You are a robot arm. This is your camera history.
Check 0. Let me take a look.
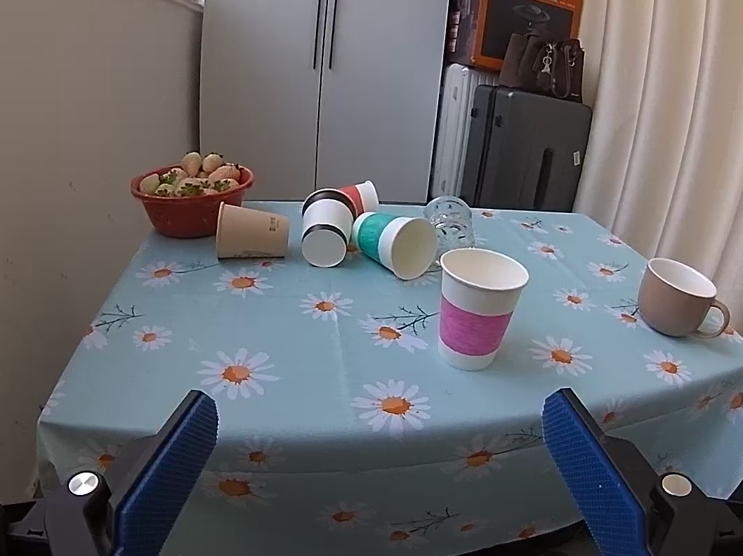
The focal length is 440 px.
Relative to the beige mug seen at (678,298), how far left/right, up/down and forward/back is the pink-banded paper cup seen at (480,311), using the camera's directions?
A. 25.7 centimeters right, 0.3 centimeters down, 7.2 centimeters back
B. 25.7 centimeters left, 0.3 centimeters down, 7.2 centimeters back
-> B
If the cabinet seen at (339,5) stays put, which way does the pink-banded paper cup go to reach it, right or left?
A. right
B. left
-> B
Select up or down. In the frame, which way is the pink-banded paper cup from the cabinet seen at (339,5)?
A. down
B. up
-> A
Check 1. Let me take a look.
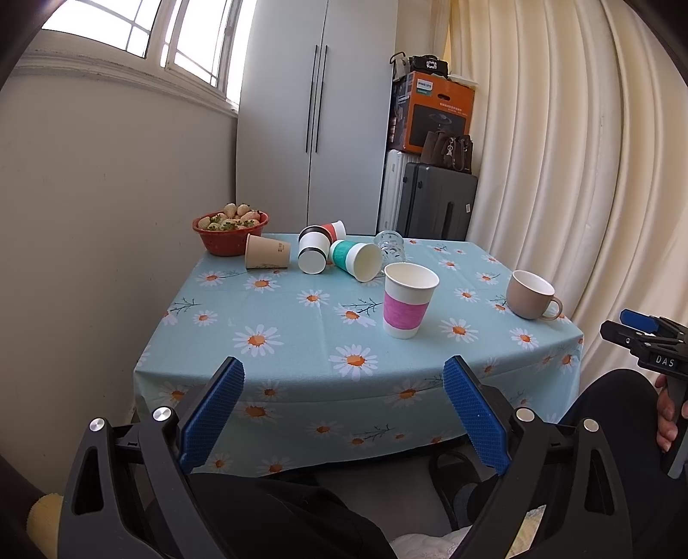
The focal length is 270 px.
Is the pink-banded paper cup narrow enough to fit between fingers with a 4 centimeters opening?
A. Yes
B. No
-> B
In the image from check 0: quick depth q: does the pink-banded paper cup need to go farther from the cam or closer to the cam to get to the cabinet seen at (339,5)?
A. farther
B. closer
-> A
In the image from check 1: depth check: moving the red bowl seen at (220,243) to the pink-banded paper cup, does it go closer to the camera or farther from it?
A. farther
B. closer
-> B
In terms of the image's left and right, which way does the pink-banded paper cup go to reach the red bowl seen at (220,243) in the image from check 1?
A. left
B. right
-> A
